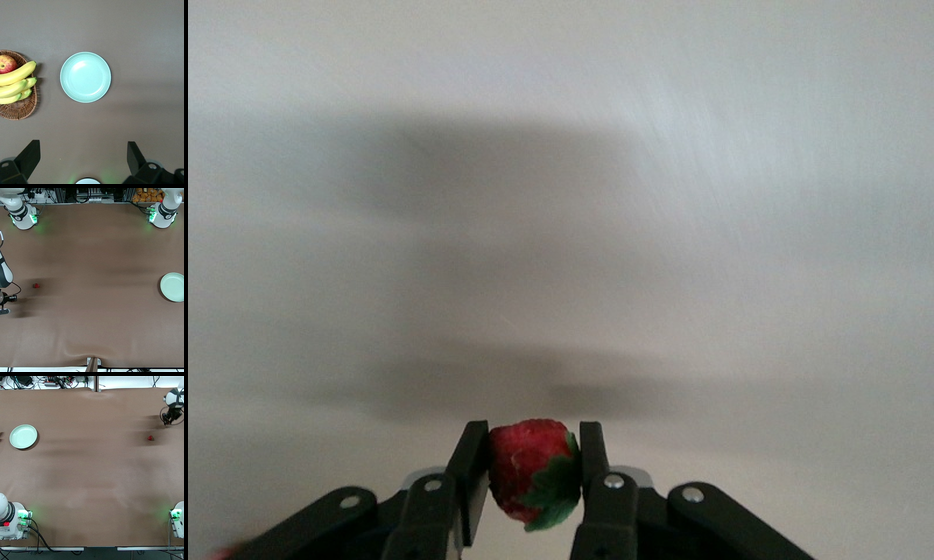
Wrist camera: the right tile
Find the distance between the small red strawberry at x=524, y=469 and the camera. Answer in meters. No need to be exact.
0.14m
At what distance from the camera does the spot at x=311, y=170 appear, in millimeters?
167mm
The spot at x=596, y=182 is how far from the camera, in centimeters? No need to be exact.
16cm
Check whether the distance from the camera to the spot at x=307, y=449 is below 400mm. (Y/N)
Y
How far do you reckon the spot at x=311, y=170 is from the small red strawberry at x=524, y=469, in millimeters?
132mm
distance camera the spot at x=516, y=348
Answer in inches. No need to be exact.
7in
